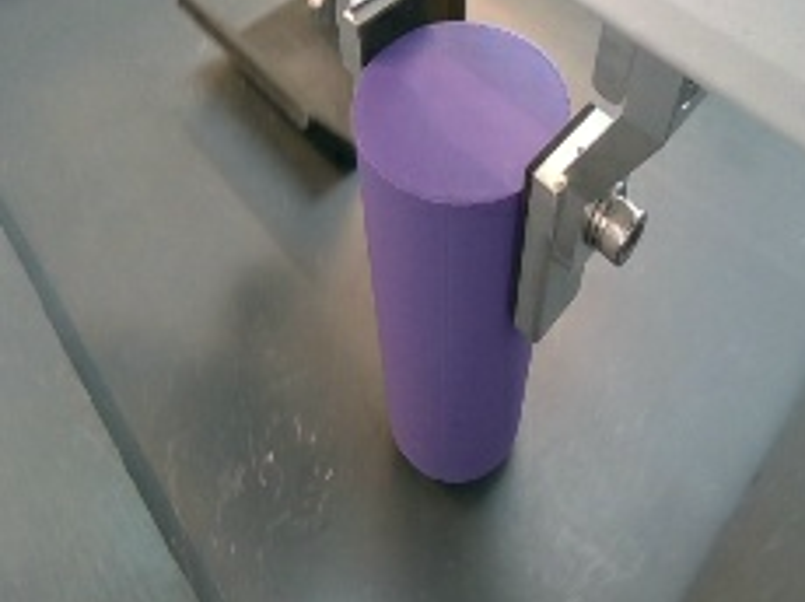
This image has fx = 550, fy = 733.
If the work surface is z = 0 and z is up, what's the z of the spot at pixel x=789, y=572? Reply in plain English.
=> Relative to the work surface, the height of the spot at pixel x=789, y=572 is 2.8 cm.
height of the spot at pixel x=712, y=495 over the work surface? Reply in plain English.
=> Measured up from the work surface, the spot at pixel x=712, y=495 is at 0.0 cm.
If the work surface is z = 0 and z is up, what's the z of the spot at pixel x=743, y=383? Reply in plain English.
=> The spot at pixel x=743, y=383 is 0.0 cm above the work surface.
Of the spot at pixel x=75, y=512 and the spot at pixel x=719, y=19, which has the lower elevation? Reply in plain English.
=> The one that's lower is the spot at pixel x=75, y=512.
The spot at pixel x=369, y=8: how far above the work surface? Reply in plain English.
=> The spot at pixel x=369, y=8 is 11.6 cm above the work surface.
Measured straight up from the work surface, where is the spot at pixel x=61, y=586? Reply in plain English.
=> Relative to the work surface, the height of the spot at pixel x=61, y=586 is 3.3 cm.
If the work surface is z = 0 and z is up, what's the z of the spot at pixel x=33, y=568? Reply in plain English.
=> The spot at pixel x=33, y=568 is 3.7 cm above the work surface.
